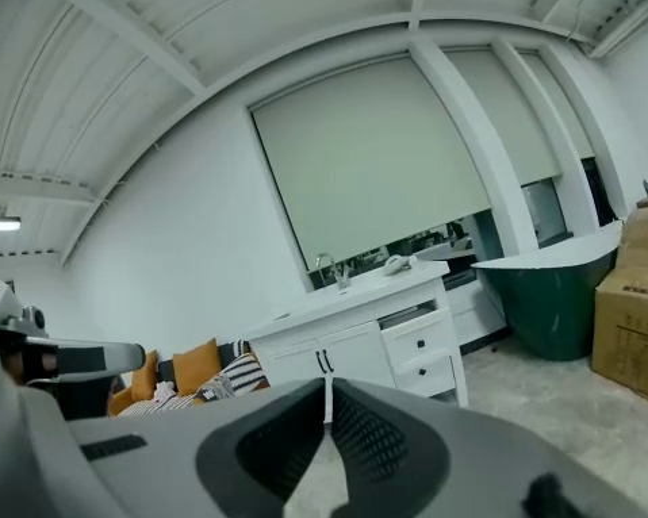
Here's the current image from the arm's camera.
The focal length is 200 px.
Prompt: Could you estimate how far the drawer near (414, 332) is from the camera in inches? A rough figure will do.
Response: 29

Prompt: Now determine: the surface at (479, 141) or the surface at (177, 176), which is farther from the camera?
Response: surface at (177, 176)

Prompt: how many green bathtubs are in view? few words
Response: one

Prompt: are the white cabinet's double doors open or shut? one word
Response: shut

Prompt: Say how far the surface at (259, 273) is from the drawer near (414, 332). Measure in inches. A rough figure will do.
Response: 46

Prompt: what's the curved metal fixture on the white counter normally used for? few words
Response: running water into a sink

